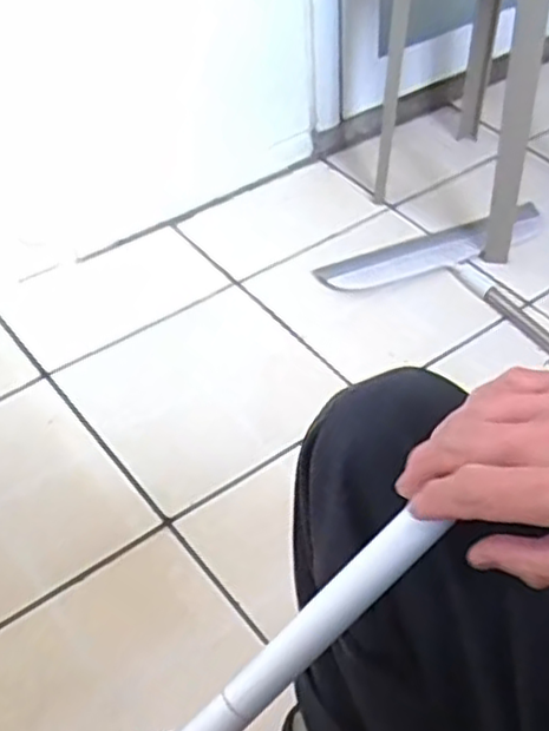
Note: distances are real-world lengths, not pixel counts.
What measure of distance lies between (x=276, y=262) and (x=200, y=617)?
550 mm

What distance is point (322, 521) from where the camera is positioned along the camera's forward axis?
1.424 ft

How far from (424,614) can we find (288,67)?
1.066 meters

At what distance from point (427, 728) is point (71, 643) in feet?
1.550

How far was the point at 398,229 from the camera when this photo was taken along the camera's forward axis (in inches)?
49.76

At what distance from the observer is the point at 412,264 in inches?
47.10

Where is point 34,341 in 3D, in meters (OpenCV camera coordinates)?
(-0.317, -0.028, 1.137)

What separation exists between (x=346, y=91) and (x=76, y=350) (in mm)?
595

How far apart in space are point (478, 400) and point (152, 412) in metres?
0.728

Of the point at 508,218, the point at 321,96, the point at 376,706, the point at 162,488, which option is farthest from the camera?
the point at 321,96

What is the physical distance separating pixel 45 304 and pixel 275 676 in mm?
886

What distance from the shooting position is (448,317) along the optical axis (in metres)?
1.132

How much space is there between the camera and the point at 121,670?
807 millimetres

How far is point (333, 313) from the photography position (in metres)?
1.142

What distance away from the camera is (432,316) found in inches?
44.52

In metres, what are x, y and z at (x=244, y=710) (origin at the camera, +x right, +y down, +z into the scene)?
(-0.015, 0.168, 0.381)

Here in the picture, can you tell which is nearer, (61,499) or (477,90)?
(61,499)

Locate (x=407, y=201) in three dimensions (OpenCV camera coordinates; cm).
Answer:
(21.4, -25.9, 132.0)

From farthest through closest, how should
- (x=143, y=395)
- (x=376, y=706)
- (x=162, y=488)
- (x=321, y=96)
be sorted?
(x=321, y=96)
(x=143, y=395)
(x=162, y=488)
(x=376, y=706)

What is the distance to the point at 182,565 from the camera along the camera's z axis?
875 mm

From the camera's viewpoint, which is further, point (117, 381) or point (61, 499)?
point (117, 381)

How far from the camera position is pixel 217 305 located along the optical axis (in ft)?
3.851
